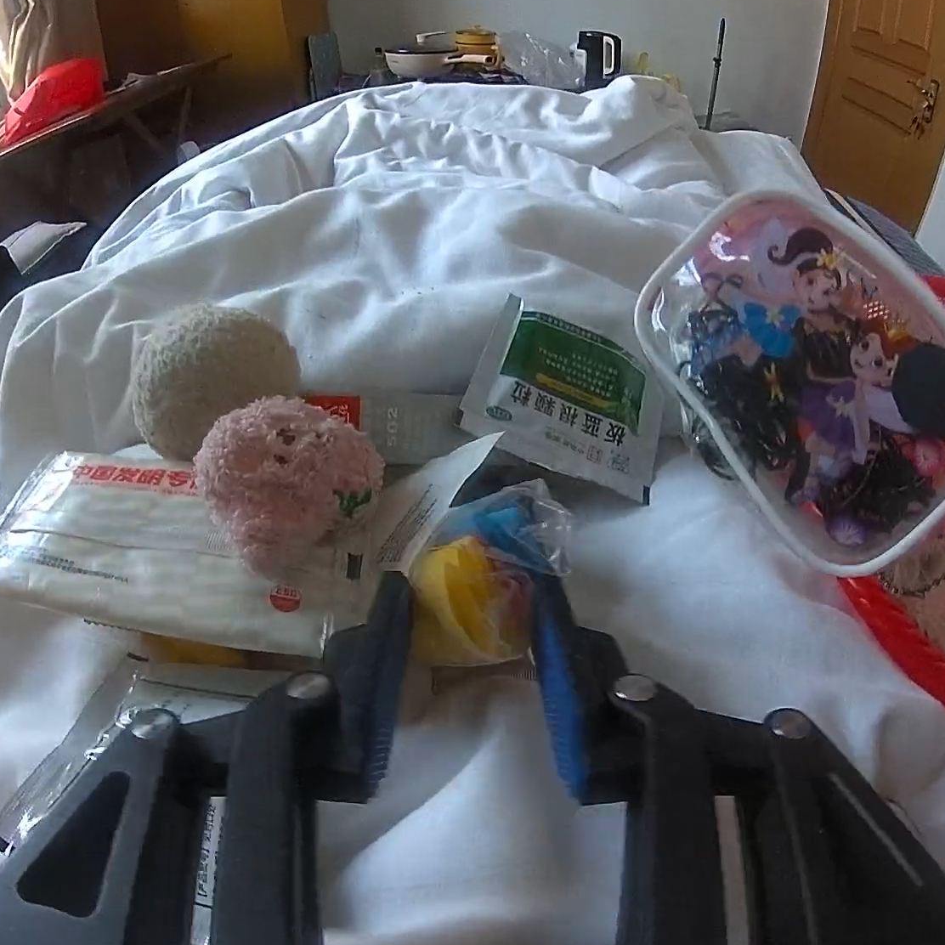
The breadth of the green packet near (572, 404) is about 7.9 cm.
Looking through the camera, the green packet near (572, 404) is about 19.8 cm away.
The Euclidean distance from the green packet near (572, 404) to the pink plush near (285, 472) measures 11.6 cm.
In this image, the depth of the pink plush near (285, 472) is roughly 12.3 cm.
